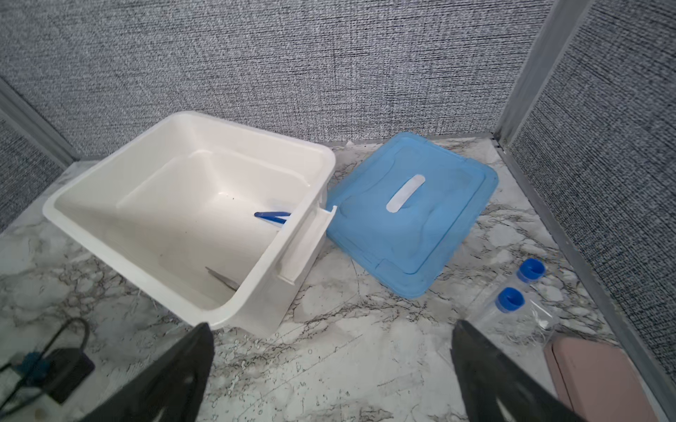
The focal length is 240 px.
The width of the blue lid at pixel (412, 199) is 24.1 cm.
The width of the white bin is 24.6 cm.
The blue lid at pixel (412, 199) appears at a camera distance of 45.6 cm.
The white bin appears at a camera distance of 42.4 cm.
